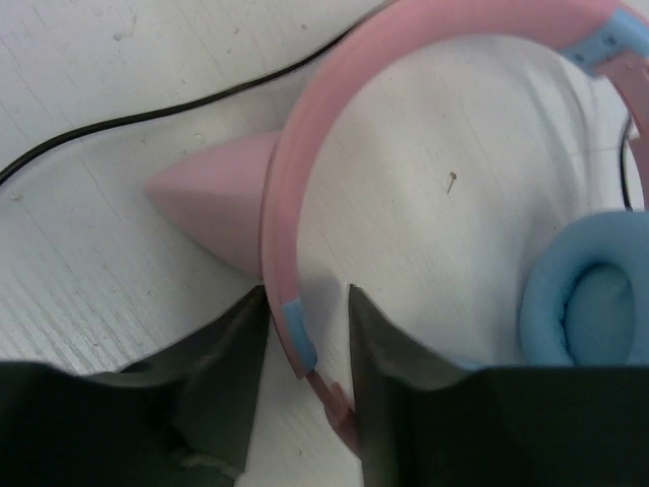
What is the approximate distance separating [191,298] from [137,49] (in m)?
0.086

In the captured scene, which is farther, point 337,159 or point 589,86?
point 589,86

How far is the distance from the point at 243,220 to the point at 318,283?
0.150 ft

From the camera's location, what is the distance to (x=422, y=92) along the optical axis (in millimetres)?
167

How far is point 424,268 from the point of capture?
0.170 m

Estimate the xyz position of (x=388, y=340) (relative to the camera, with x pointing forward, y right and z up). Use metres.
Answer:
(0.091, 0.015, -0.021)

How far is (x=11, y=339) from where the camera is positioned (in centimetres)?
12.3

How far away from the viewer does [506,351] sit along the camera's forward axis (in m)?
0.186

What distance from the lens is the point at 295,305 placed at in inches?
4.99

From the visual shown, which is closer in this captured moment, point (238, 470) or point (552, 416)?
point (552, 416)

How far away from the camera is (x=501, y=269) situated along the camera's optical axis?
0.184 m

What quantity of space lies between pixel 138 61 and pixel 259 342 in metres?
0.102

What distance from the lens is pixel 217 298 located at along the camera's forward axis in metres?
0.143

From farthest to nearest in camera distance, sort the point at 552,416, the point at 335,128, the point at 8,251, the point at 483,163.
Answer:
the point at 483,163
the point at 335,128
the point at 8,251
the point at 552,416

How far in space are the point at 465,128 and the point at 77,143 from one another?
0.151 m

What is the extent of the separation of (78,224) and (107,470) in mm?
103

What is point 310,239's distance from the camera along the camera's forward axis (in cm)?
15.4

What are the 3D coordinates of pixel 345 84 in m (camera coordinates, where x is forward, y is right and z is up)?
(0.120, 0.006, 0.050)

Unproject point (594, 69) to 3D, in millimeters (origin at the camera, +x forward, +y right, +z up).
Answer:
(149, 102, 68)

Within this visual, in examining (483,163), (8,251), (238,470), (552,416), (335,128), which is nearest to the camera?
(552,416)

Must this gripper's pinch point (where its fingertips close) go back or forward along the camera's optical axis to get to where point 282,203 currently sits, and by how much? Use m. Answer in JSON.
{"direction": "back", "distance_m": 0.032}

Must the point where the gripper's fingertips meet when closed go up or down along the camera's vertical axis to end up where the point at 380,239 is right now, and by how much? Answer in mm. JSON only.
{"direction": "up", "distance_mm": 20}

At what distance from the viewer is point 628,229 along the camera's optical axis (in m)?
0.136

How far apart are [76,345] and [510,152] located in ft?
0.631

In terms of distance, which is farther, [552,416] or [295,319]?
[295,319]

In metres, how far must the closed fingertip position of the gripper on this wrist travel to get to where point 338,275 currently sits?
0.016

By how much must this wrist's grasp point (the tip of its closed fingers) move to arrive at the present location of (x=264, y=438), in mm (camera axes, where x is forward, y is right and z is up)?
(1, -17, -55)
